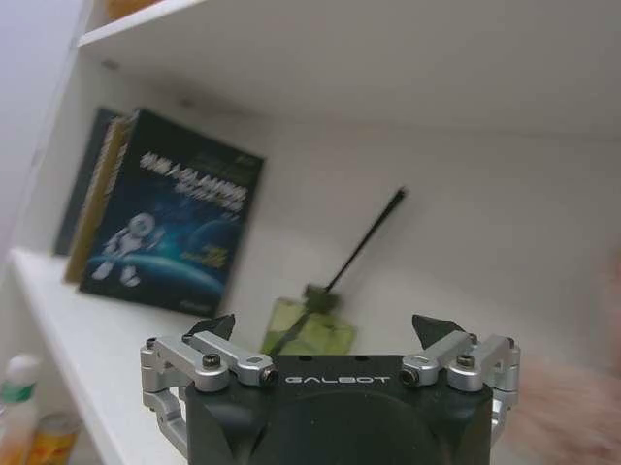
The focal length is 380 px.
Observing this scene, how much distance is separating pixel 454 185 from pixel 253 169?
182 mm

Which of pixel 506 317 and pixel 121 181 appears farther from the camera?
pixel 121 181

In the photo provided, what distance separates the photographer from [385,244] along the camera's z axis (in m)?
0.223

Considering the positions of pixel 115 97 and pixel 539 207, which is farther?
pixel 115 97

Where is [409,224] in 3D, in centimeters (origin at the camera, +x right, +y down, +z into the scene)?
(5.9, -0.6, 21.4)

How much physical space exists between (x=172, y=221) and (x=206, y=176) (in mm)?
46

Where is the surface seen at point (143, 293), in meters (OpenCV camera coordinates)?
(-0.123, 0.044, 0.287)

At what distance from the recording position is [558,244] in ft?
0.521

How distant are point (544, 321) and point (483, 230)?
4.9cm

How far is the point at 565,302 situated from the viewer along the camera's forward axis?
15.2 centimetres

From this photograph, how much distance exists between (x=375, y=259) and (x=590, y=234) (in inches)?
4.16

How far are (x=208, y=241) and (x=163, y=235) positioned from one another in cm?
3.6

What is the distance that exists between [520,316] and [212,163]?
0.803 feet

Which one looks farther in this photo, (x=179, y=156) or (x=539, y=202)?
(x=179, y=156)

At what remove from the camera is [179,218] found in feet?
0.982

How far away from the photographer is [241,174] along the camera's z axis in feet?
1.068

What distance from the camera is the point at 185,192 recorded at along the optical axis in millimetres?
303

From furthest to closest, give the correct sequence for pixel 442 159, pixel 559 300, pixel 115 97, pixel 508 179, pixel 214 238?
pixel 115 97 > pixel 214 238 > pixel 442 159 > pixel 508 179 > pixel 559 300

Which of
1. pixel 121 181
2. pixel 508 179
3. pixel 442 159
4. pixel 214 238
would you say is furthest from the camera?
pixel 214 238

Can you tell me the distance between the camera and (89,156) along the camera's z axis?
1.148 feet

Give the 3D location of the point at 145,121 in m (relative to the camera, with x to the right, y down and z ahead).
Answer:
(-0.120, -0.085, 0.282)

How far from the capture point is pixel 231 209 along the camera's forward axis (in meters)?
0.324

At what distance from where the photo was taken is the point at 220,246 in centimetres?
32.0
